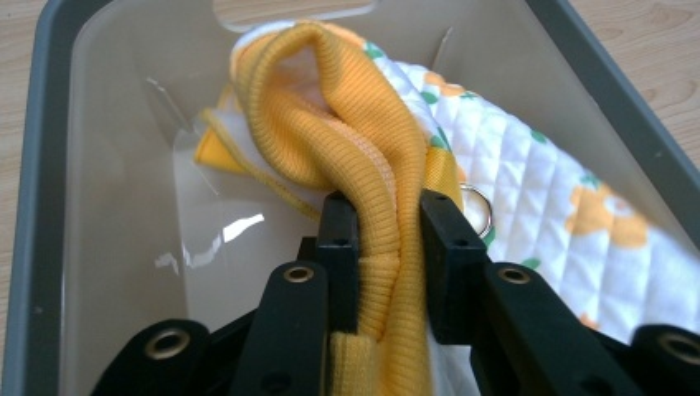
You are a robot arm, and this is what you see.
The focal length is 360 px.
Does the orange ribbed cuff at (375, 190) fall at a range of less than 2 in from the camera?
no
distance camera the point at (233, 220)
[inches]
roughly 7.4 in
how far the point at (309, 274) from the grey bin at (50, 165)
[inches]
roughly 3.9 in
